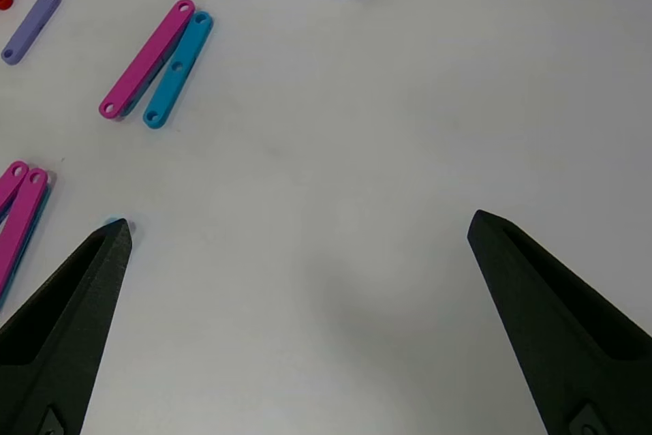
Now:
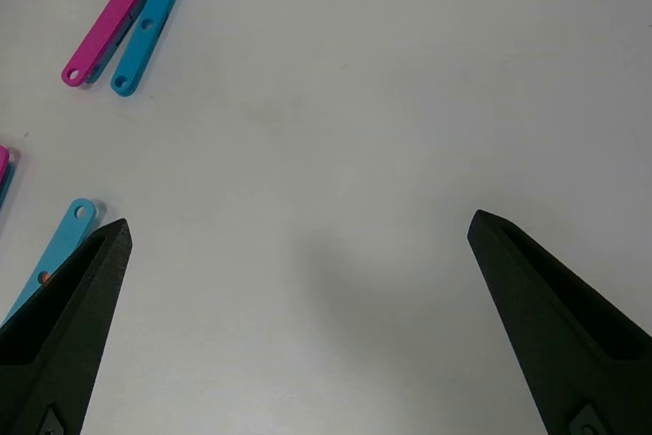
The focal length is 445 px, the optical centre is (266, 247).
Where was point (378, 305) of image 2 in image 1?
[380, 317]
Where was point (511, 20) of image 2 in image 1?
[495, 74]
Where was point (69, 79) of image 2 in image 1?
[105, 112]
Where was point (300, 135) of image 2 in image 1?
[311, 167]
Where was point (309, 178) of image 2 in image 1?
[320, 205]
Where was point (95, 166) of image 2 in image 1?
[126, 189]
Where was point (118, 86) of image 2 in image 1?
[149, 119]
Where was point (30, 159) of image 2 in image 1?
[65, 181]
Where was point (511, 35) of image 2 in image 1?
[495, 87]
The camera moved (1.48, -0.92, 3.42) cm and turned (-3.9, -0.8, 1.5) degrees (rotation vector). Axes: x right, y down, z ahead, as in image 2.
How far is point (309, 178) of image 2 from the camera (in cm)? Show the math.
Match in image 1: (320, 205)
Lens distortion: small
Corrected for the turn = (320, 205) rotated by (3.9, 0.8, -1.5) degrees = (325, 173)
Shift in x = 325 - 309 = 16 px
Pixels from centre = 325 - 266 = 59 px
Depth = (focal length * move right - pixels from centre * move ahead) / shift = (445 * 1.48 - 59 * 3.42) / 16 = (658.6 - 201.78) / 16 = 456.82 / 16 = 28.6 cm
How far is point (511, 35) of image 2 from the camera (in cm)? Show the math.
Match in image 1: (495, 87)
Lens distortion: small
Corrected for the turn = (495, 87) rotated by (3.9, 0.8, -1.5) degrees = (505, 44)
Shift in y = 44 - 35 = 9 px, too small to triangulate
Depth by eye ~ 28.3 cm
